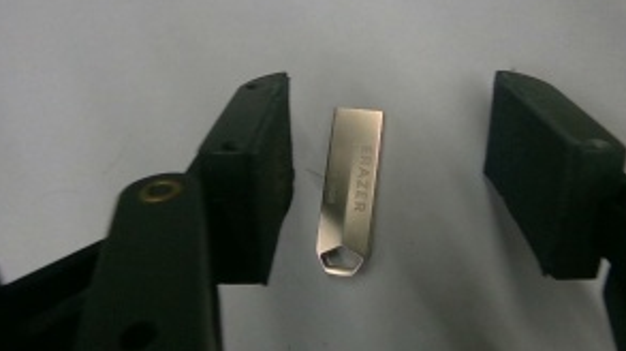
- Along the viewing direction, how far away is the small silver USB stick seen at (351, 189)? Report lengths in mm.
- 110 mm
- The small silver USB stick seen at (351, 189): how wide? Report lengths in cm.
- 1.2 cm
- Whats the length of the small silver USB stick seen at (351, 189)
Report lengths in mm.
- 39 mm
